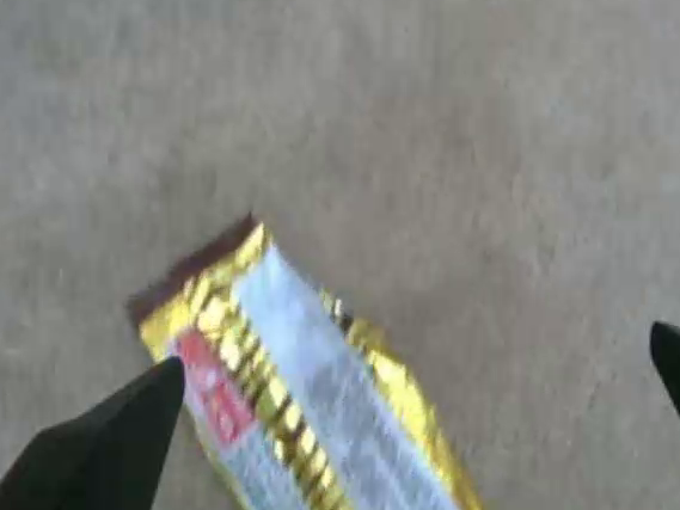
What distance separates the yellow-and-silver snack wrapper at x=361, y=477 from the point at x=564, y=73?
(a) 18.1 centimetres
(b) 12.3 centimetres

(a)

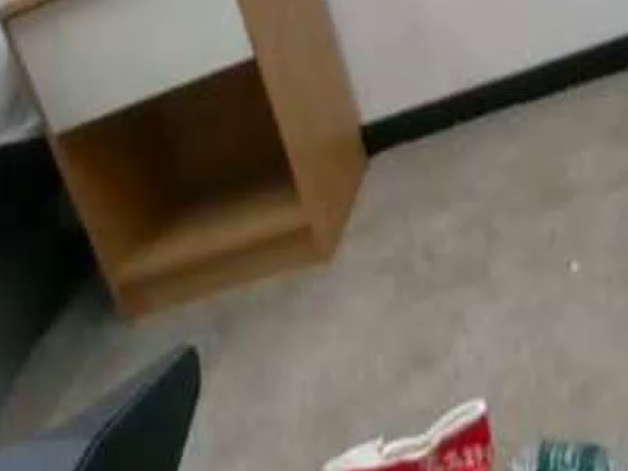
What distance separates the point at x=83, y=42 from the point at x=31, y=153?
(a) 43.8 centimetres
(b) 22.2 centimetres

(b)

